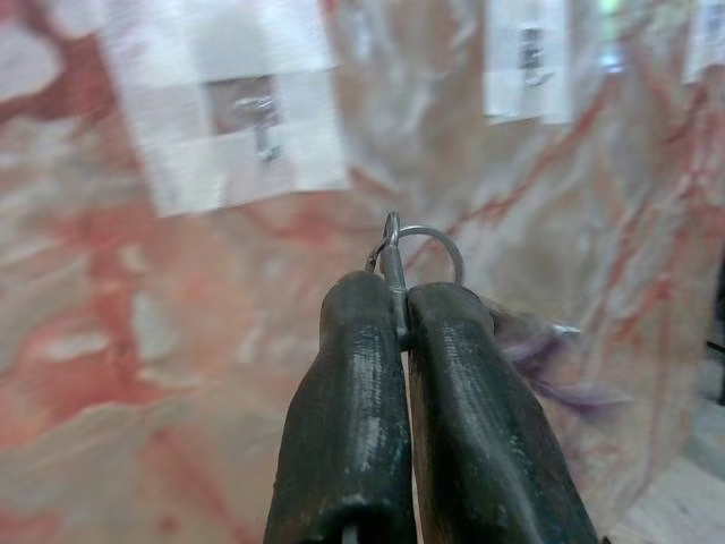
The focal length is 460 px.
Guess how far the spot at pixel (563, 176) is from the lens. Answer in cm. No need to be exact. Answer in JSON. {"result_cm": 38}
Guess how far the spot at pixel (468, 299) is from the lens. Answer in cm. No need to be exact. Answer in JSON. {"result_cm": 9}
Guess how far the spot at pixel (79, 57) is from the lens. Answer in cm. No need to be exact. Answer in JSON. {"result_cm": 18}
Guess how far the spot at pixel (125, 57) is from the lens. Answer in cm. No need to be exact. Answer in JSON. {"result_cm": 19}
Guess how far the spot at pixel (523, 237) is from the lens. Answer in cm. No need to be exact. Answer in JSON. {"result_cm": 37}
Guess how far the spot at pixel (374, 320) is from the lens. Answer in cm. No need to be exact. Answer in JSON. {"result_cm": 8}
